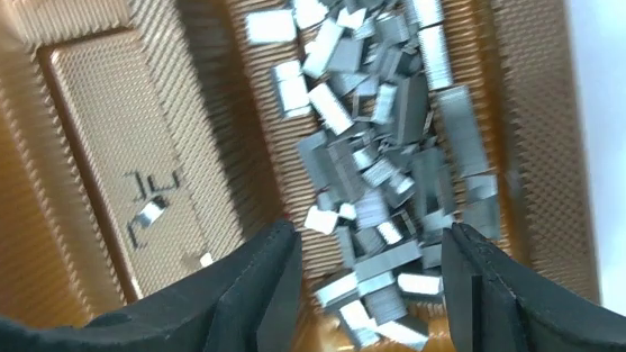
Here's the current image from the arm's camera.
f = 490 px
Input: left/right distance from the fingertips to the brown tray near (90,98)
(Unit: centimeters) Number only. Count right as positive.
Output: -12.2
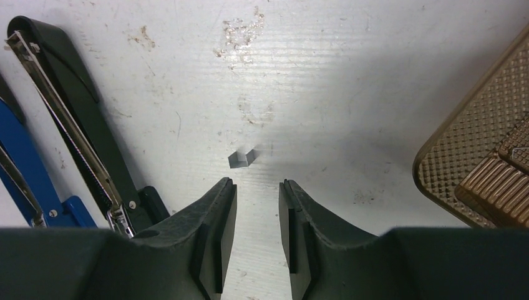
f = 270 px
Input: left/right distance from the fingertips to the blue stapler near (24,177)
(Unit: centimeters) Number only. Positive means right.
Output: -18.4
